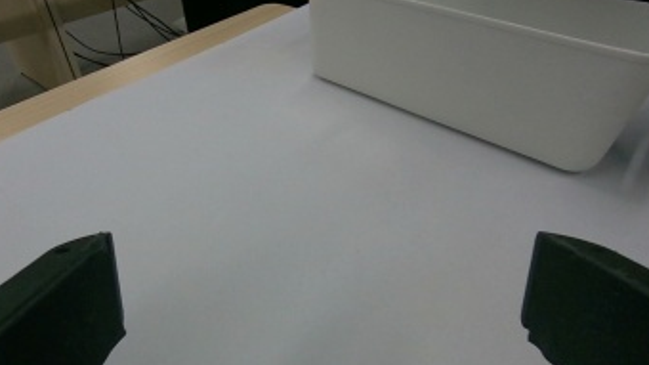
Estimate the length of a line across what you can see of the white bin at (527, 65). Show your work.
Real size ≈ 25.8 cm
Edge pixels: (313, 37), (648, 93)
Size in pixels = √((648 - 313)² + (93 - 37)²) = 340 px
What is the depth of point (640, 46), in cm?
31.8
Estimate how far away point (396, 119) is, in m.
0.374
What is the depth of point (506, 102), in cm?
30.6
